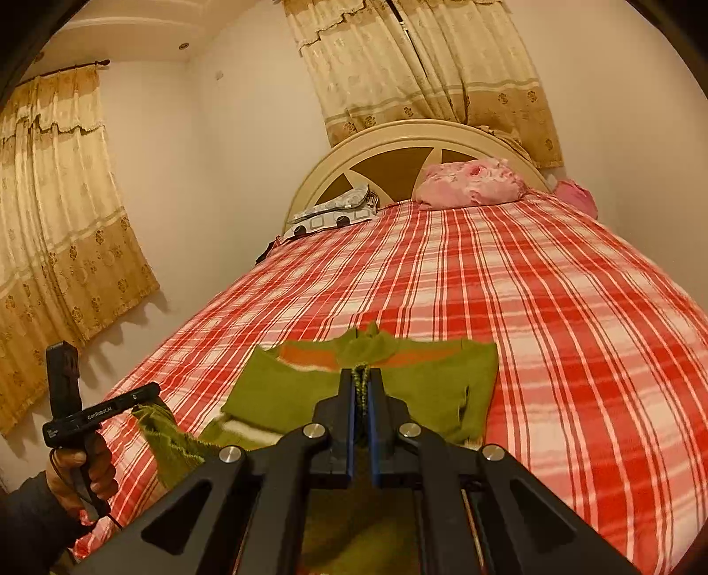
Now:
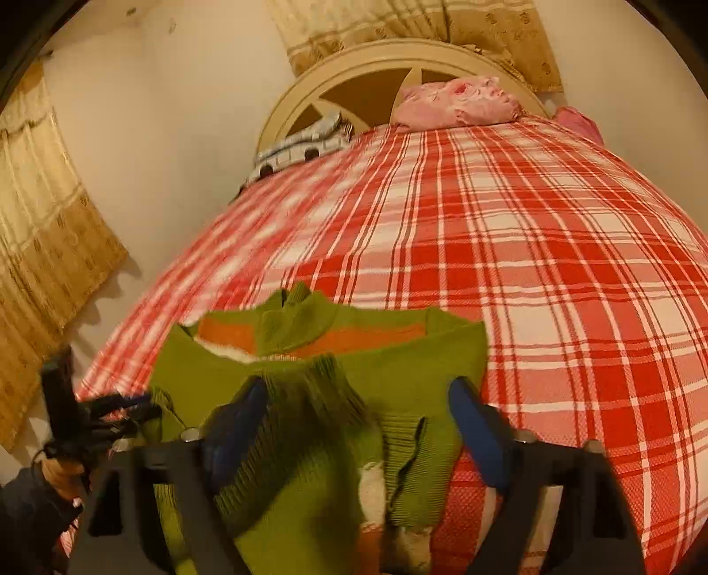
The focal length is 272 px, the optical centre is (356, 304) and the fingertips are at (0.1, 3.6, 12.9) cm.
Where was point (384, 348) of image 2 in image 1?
[435, 360]
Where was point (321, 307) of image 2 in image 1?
[389, 339]
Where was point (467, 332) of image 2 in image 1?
[486, 348]
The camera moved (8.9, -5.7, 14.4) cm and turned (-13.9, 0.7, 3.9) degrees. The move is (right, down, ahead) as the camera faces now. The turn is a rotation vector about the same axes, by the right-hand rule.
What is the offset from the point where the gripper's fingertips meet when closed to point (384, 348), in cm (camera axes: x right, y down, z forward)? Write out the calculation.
In image 1: (435, 360)
Lens distortion: small
With the camera's turn undone = (435, 360) rotated by (13.9, -0.7, -3.9) degrees = (431, 288)
Disparity in y = 288 − 348 = -60 px
Pixels from centre = 288 − 304 = -16 px
Depth = (focal length × move down − pixels from centre × move ahead) ÷ disparity = (272 × (-5.7) − (-16) × 14.4) ÷ (-60) = (-1550.4 − (-230.4)) ÷ (-60) = -1320 ÷ (-60) = 22.0 cm
Right of the camera = (x − centre x) × depth ÷ focal length = (384 − 356) × 22.0 ÷ 272 = 2.3 cm
Down from the camera = (y − centre y) × depth ÷ focal length = (348 − 304) × 22.0 ÷ 272 = 3.6 cm
Offset = (right, down, depth) − fingertips = (2.3, 3.6, 22.0) − (0.1, 3.6, 12.9) = (2.2, 0.0, 9.1) cm
Would closing now pinch that exact spot? no
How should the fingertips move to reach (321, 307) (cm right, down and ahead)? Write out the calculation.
In image 1: (389, 339)
Lens distortion: small
With the camera's turn undone = (389, 339) rotated by (13.9, -0.7, -3.9) degrees = (386, 271)
Disparity in x = 386 − 321 = 65 px
Pixels from centre = 386 − 356 = 30 px
Depth = (focal length × move right − pixels from centre × move ahead) ÷ disparity = (272 × 8.9 − 30 × 14.4) ÷ 65 = (2420.8 − 432) ÷ 65 = 1988.8 ÷ 65 = 30.6 cm
Right of the camera = (x − centre x) × depth ÷ focal length = (321 − 356) × 30.6 ÷ 272 = -3.9 cm
Down from the camera = (y − centre y) × depth ÷ focal length = (307 − 304) × 30.6 ÷ 272 = 0.3 cm
Offset = (right, down, depth) − fingertips = (-3.9, 0.3, 30.6) − (0.1, 3.6, 12.9) = (-4.0, -3.3, 17.7) cm
Would closing now pinch that exact spot? no
